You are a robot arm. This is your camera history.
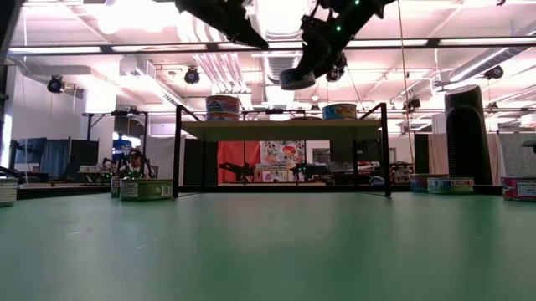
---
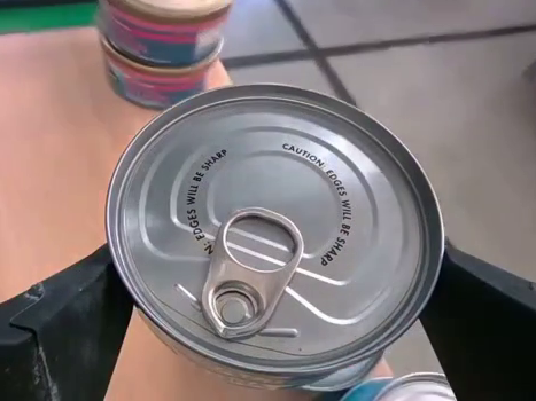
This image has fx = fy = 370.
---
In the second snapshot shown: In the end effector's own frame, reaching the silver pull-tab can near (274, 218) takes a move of 0.3 centimetres to the left, 1.8 centimetres up and 1.1 centimetres back.
